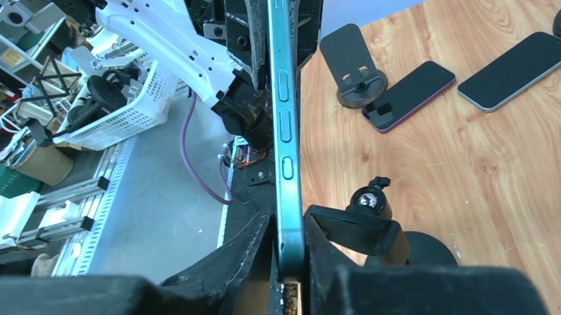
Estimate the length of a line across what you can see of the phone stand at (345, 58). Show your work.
True size ≈ 13.2 cm
Opposite edges: (331, 33), (369, 101)
Size in pixels = √((369 − 331)² + (101 − 33)²) = 78 px
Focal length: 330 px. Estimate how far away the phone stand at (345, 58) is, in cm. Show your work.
Distance from the camera = focal length × true size / size in pixels = 330 × 13.2 / 78 = 55.8 cm
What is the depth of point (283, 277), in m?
0.097
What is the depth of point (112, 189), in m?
0.792
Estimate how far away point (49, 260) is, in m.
0.759
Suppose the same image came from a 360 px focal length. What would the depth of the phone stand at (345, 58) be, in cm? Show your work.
Distance from the camera = focal length × true size / size in pixels = 360 × 13.2 / 78 = 60.9 cm
